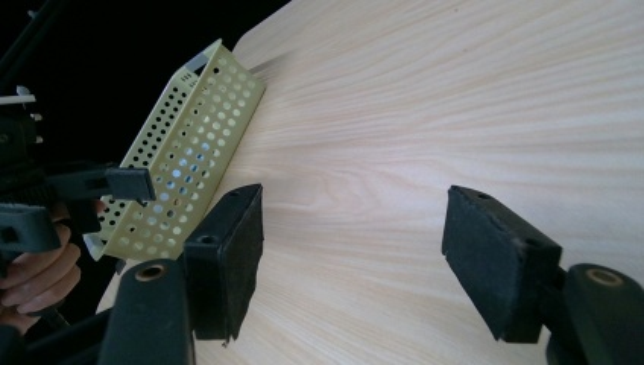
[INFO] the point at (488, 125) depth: 18.5 cm
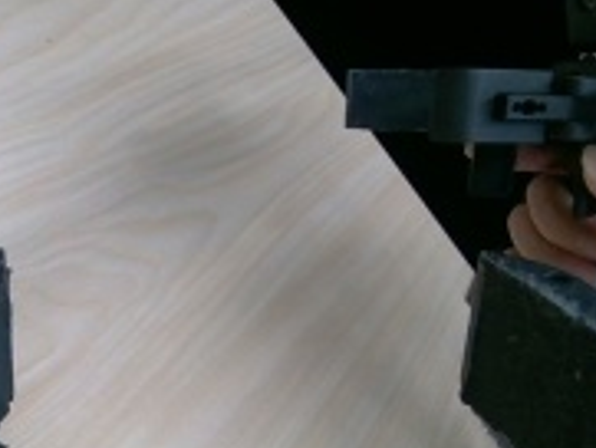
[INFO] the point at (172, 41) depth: 40.9 cm
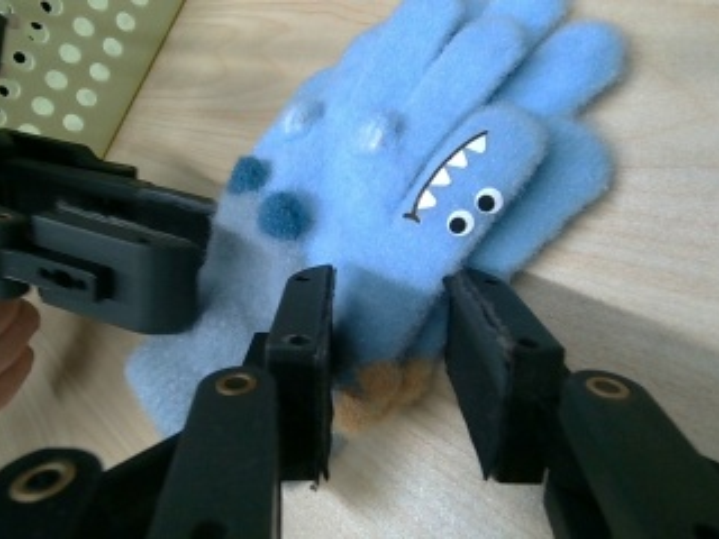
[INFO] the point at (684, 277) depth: 9.1 cm
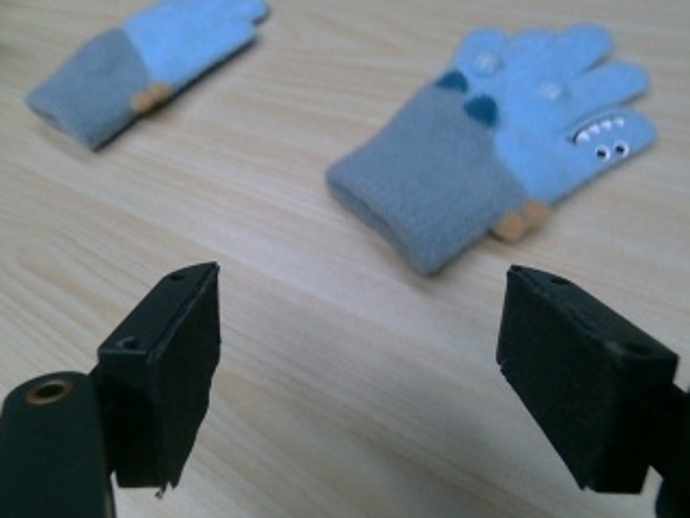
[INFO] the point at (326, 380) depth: 14.1 cm
